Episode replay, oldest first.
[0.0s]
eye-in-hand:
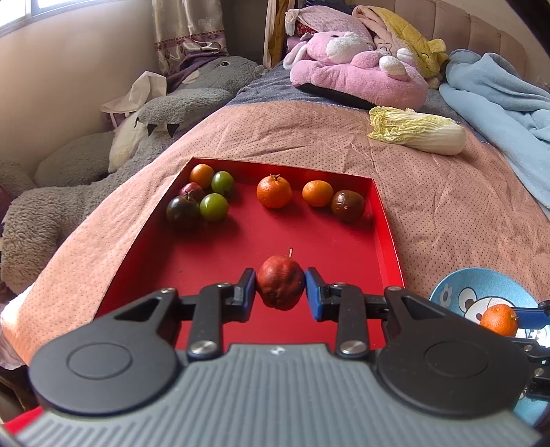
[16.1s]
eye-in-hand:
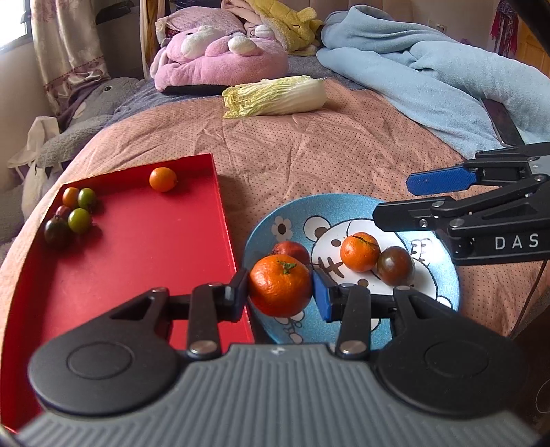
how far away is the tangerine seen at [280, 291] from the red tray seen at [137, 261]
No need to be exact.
around 172 mm

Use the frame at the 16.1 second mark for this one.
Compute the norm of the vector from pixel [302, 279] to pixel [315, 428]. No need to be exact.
around 105 mm

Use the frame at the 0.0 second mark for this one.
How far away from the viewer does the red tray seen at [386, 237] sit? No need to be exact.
around 242 mm

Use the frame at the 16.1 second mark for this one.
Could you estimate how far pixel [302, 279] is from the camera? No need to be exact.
around 139 mm

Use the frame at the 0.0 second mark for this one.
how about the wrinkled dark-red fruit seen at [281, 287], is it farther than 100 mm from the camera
yes

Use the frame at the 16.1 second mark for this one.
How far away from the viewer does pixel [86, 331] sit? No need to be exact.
around 53 mm

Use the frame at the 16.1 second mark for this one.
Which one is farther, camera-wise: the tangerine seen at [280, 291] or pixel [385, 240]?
pixel [385, 240]

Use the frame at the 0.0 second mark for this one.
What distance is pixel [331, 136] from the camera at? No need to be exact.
around 441 mm

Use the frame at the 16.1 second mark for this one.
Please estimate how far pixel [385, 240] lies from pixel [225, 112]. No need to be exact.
around 399 mm

